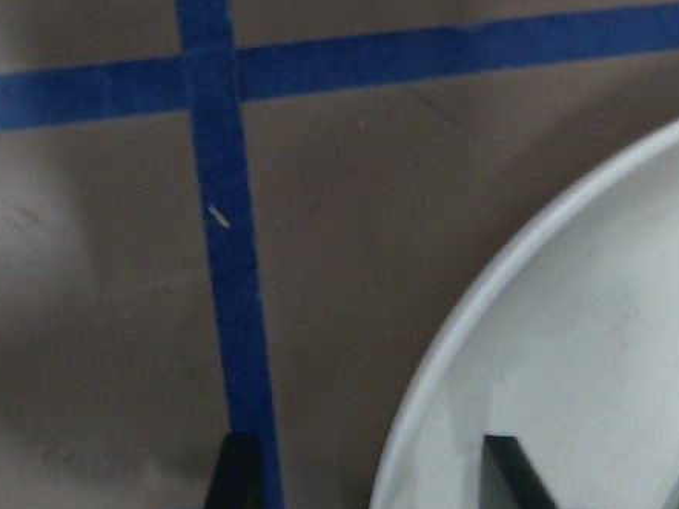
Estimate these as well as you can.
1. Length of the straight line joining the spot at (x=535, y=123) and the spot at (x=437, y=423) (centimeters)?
7.1 cm
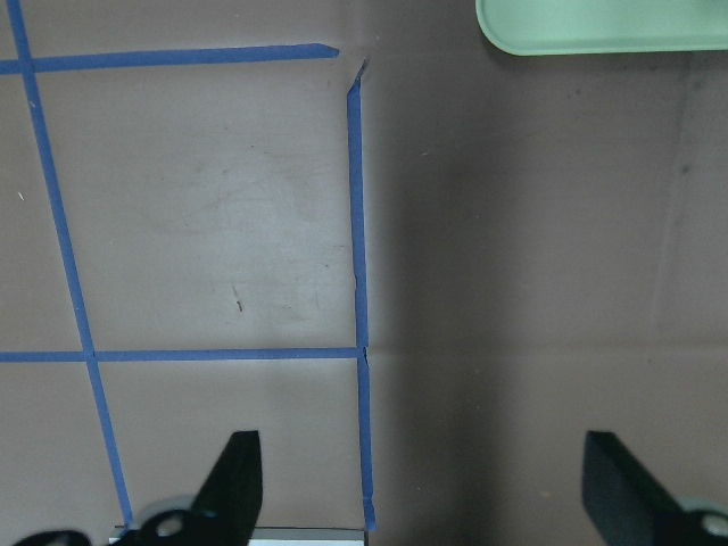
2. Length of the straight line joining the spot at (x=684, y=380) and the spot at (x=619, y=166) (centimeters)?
19.3 cm
